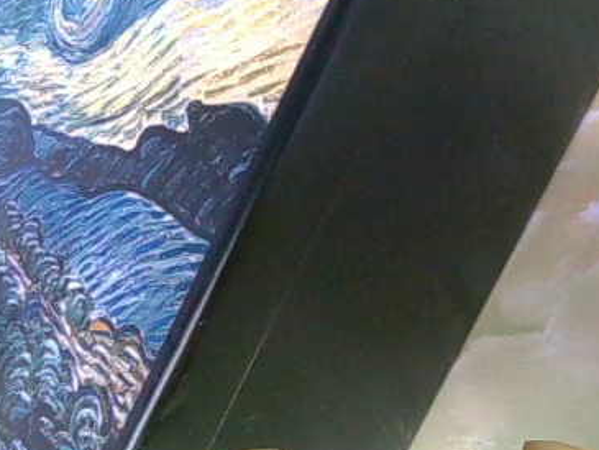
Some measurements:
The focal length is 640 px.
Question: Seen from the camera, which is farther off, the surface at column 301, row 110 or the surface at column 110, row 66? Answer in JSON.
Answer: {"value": "surface at column 110, row 66"}

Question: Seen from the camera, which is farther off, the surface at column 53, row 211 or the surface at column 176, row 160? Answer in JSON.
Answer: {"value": "surface at column 53, row 211"}

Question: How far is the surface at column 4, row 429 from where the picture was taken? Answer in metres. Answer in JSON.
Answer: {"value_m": 0.124}

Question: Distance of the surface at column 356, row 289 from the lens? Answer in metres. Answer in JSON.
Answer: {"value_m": 0.117}

